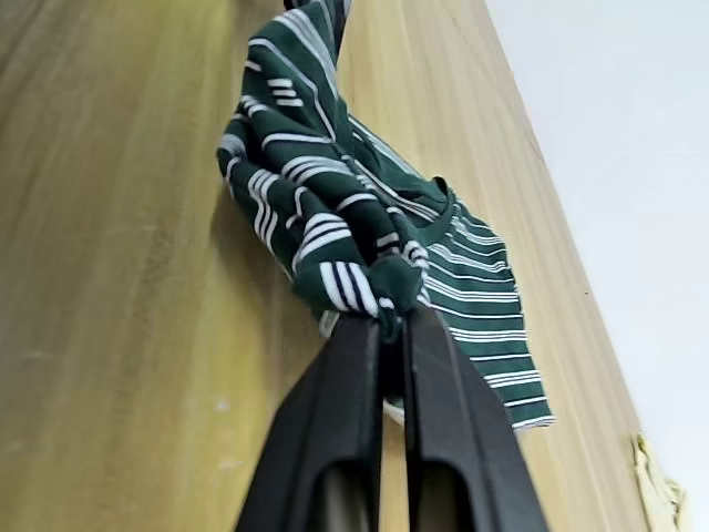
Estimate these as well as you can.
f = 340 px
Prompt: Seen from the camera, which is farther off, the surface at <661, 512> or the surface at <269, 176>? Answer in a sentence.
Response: Of the pair the surface at <661, 512> and the surface at <269, 176>, the one farther out is the surface at <661, 512>.

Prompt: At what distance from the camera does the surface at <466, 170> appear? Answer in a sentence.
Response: From the viewpoint of this photo, the surface at <466, 170> is 414 millimetres away.

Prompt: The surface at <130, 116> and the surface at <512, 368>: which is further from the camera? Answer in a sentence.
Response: Ranking the surface at <130, 116> and the surface at <512, 368> by depth, the farther comes out as the surface at <512, 368>.

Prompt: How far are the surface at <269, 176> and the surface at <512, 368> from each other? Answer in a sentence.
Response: Taking depth into account, the surface at <269, 176> and the surface at <512, 368> are 230 millimetres apart.

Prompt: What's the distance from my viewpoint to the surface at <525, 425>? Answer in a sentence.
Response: In camera coordinates, the surface at <525, 425> has a depth of 247 millimetres.

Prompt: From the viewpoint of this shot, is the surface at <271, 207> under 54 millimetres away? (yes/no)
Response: no

